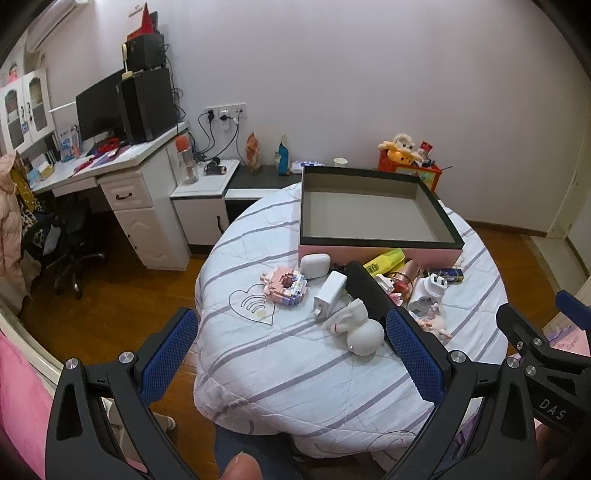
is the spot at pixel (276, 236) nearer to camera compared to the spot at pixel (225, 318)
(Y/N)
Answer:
N
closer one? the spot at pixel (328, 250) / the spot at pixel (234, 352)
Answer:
spot at pixel (234, 352)
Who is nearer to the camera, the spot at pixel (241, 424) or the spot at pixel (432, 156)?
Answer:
spot at pixel (241, 424)
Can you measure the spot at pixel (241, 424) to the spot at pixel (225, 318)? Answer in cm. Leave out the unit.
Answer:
15.8
